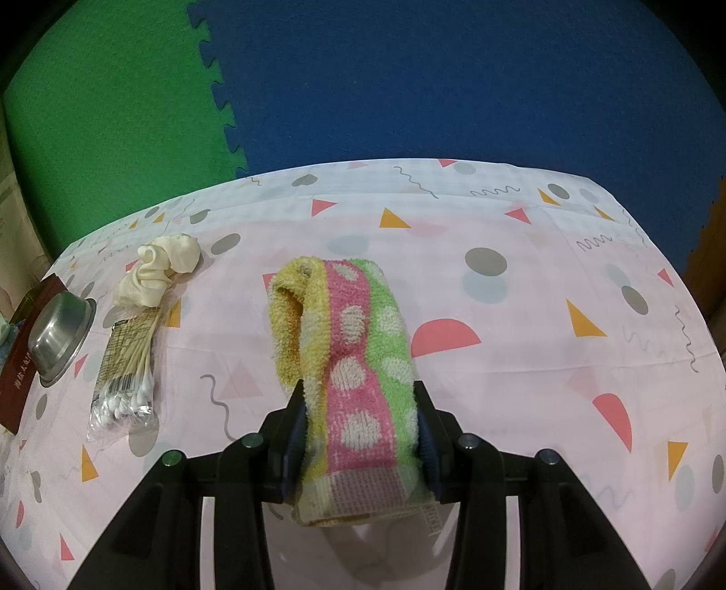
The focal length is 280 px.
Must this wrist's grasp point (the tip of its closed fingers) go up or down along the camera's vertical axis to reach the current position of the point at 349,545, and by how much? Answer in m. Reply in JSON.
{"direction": "down", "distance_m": 0.056}

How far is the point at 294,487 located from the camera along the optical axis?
71mm

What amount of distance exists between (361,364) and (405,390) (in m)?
0.019

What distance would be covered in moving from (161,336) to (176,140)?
34.7 cm

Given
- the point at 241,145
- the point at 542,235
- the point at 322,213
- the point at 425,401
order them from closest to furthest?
1. the point at 425,401
2. the point at 542,235
3. the point at 322,213
4. the point at 241,145

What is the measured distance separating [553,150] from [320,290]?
1.283 ft

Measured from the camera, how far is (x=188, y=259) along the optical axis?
7.88 inches

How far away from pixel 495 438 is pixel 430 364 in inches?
1.94

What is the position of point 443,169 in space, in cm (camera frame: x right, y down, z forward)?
(10.0, -17.0, 28.4)

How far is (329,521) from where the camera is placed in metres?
0.071

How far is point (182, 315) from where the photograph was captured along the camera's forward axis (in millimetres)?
180

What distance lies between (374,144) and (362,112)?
46mm

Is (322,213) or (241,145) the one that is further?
(241,145)

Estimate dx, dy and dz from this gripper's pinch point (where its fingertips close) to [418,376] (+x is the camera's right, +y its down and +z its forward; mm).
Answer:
(28, -7, 1)

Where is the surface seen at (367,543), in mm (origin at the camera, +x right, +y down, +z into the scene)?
(4, 91, 83)

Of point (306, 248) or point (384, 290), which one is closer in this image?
point (384, 290)

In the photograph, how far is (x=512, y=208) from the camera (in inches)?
8.86

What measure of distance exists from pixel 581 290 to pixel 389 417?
0.170 meters

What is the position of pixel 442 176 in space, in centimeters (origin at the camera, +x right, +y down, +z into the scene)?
(9.4, -15.3, 27.3)

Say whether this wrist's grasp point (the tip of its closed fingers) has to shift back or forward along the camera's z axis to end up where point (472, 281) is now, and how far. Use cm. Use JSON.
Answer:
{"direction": "forward", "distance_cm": 3.8}

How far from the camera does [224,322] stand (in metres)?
0.169

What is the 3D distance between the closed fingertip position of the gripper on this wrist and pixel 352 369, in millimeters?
33

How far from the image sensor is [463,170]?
0.917 feet

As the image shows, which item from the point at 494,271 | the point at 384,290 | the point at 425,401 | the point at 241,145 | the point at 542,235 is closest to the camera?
the point at 425,401

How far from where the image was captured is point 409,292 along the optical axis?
0.548 feet

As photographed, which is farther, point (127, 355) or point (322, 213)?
point (322, 213)

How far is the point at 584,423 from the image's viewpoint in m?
0.096
